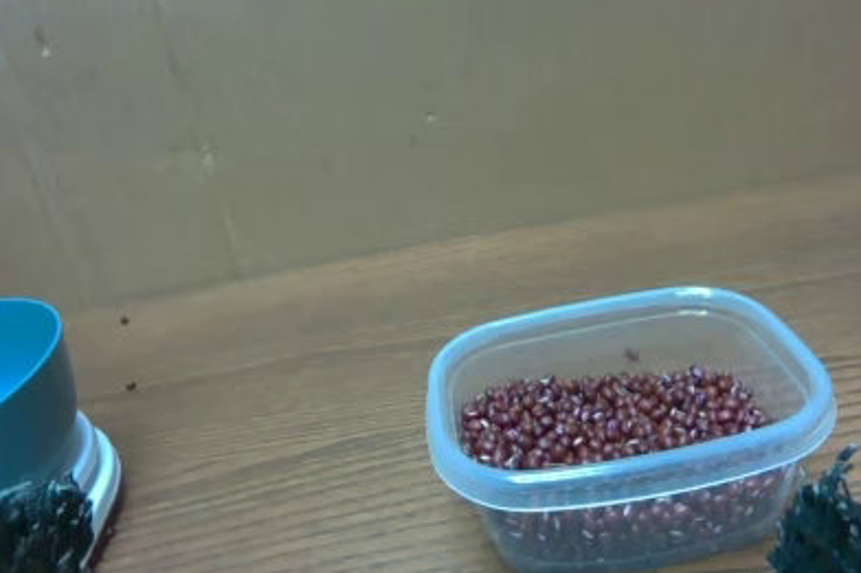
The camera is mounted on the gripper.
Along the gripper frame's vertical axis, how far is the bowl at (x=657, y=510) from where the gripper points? 4.8 in down
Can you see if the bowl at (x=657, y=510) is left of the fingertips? nope
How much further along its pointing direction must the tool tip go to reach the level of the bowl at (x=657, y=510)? 5.1 in
